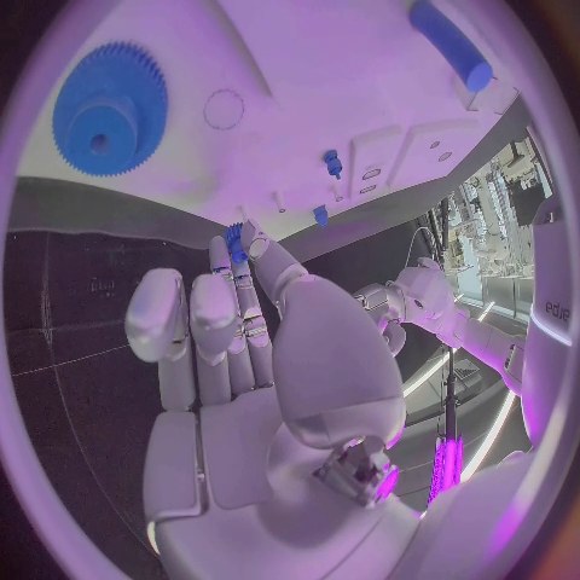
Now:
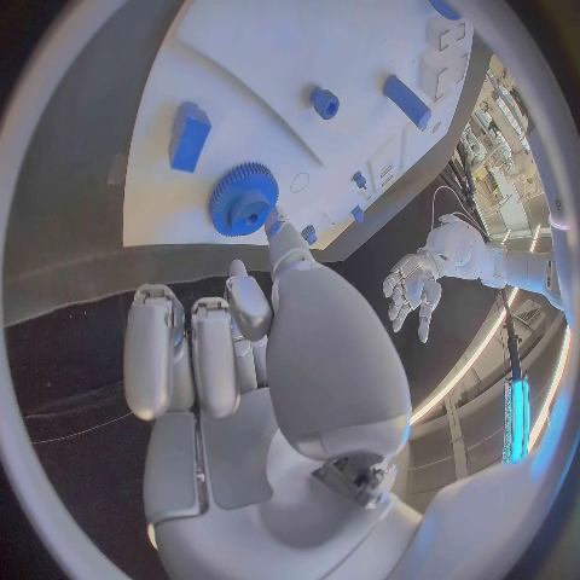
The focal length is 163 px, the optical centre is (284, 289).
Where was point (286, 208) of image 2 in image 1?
[204, 155]
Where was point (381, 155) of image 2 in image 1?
[373, 143]
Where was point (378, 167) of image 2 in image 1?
[364, 161]
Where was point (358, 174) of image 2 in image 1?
[332, 154]
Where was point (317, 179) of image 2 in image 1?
[261, 123]
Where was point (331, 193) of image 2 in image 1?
[286, 165]
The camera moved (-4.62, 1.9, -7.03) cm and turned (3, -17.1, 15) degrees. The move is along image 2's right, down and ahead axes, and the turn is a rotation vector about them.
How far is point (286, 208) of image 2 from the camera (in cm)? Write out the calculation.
In image 1: (204, 155)
Lens distortion: too large to triangulate
Depth ~ 18.0 cm
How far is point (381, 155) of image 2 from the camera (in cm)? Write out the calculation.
In image 1: (373, 143)
Lens distortion: too large to triangulate
Depth ~ 16.6 cm
